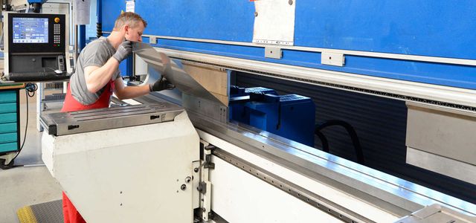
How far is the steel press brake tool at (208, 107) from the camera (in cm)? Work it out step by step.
Edges: (181, 100), (228, 115)
True size across the view: about 26.5 cm
Size in pixels = sqrt((228 - 181)^2 + (115 - 100)^2) = 49 px
Focal length: about 410 px
Depth = focal length * true size / size in pixels = 410 * 26.5 / 49 = 221.7 cm
